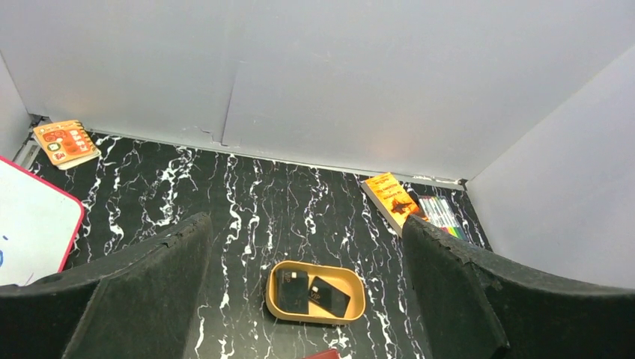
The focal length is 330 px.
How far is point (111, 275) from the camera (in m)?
0.078
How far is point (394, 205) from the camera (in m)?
0.845
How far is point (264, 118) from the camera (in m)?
0.756
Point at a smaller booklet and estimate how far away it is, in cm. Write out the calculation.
Pixel: (66, 142)
Edges: (47, 154), (84, 130)
Size in the image = √((84 − 47)² + (154 − 130)²) = 44 px
Actual size ≈ 8.4 cm
Depth = focal length × actual size ÷ size in the image = 330 × 8.4 ÷ 44 = 63.0 cm
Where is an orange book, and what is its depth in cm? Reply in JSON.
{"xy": [391, 196], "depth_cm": 86.3}
